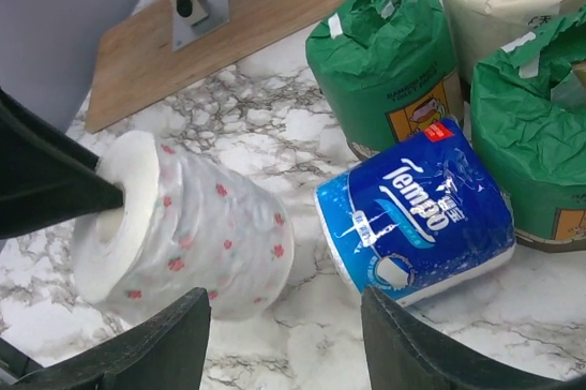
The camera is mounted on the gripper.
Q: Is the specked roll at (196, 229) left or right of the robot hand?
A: left
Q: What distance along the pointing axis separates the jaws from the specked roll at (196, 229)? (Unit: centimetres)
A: 8.2
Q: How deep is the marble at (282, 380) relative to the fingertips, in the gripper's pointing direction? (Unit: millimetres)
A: 63
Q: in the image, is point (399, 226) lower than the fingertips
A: no
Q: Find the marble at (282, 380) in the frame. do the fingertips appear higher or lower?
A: higher
